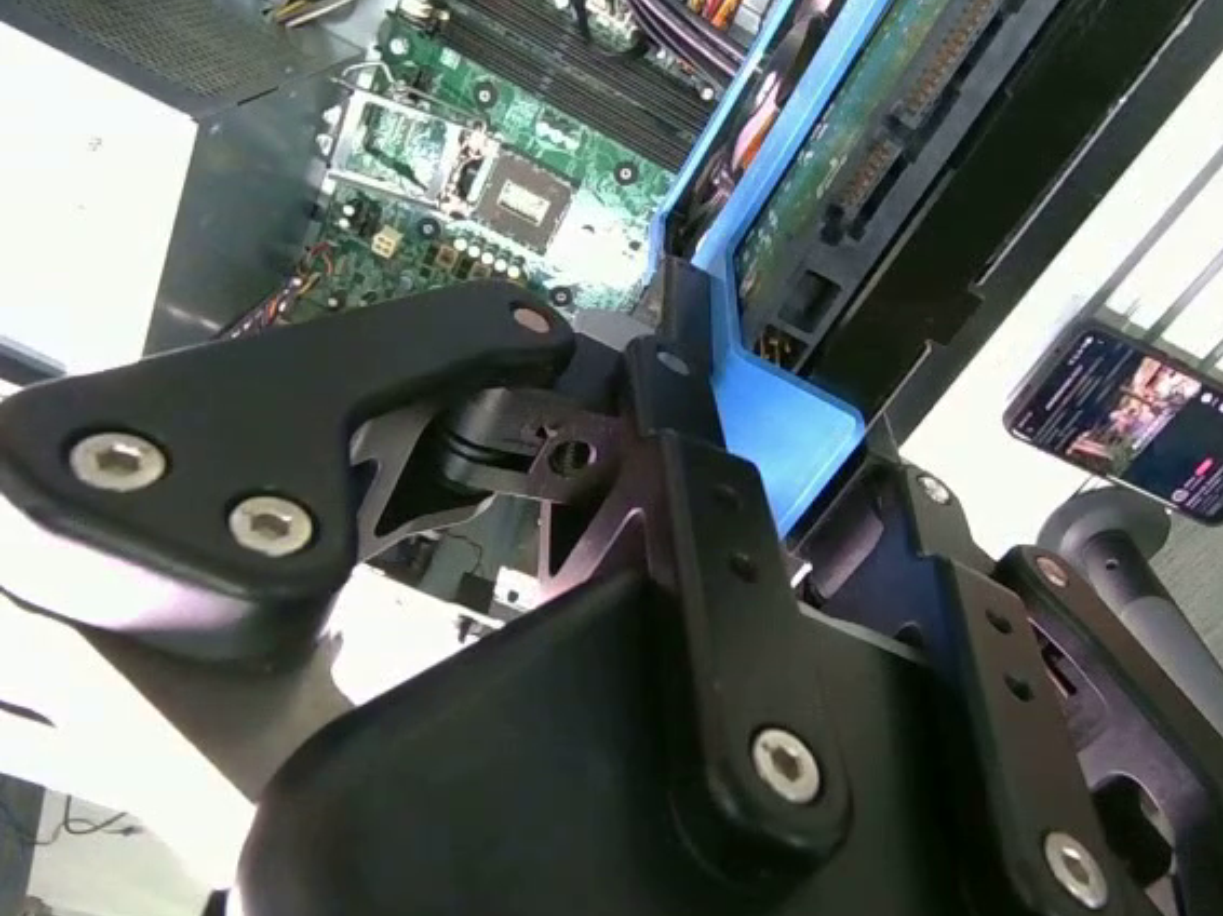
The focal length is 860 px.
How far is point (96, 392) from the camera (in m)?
0.069
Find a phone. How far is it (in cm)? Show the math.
Position in the image: (1111, 405)
Endpoints: (1128, 486), (1186, 365)
Size in pixels = √((1186 − 1128)² + (486 − 365)²) = 134 px
True size ≈ 8.0 cm
Depth = focal length × true size ÷ size in pixels = 860 × 8.0 ÷ 134 = 51.3 cm
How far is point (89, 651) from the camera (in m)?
0.062
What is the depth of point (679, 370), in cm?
11.6
